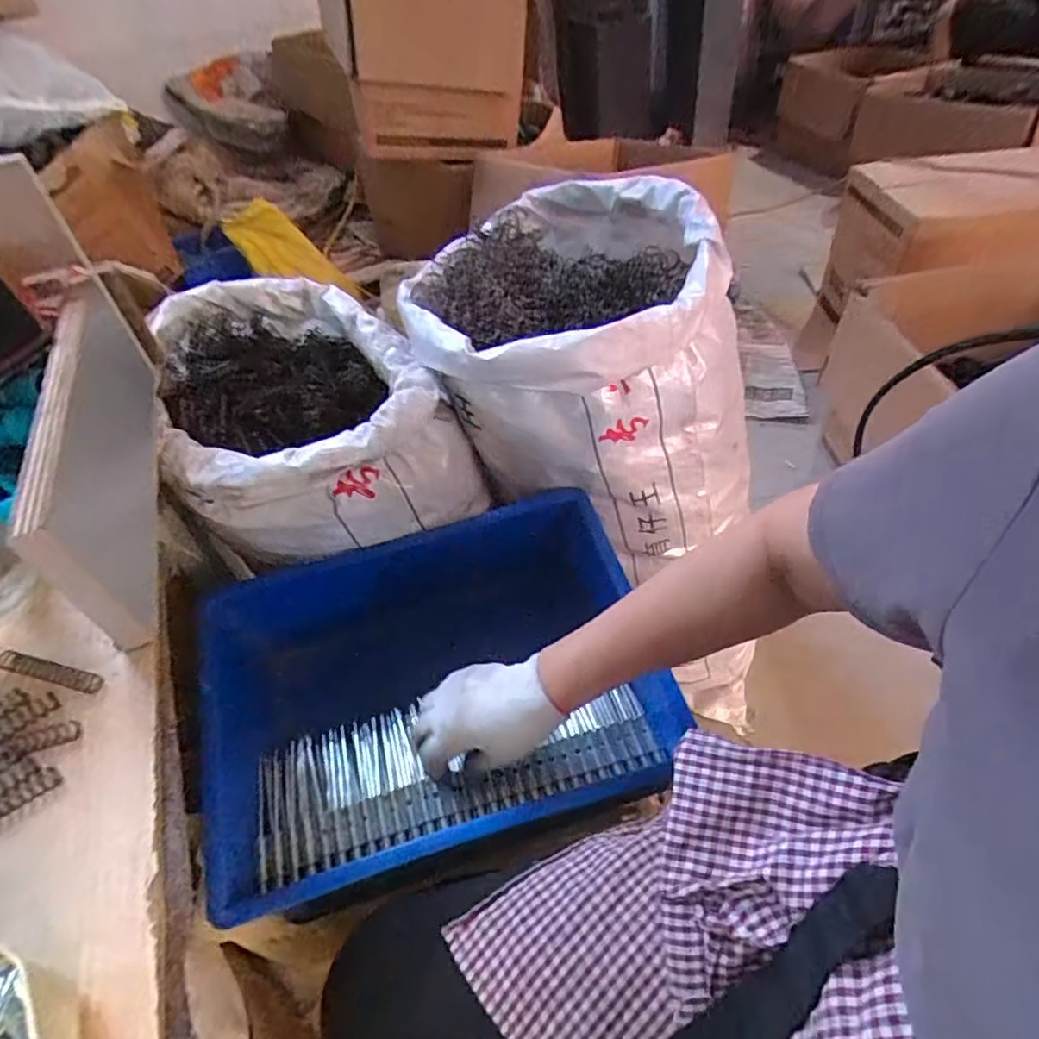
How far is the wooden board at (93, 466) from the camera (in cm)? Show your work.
Opposite edges: (90, 279), (90, 622)
True size: about 27.0 cm
Apparent size = 622 - 279 = 343 px
Focal length: about 590 px
Depth = focal length * true size / apparent size = 590 * 27.0 / 343 = 46.4 cm
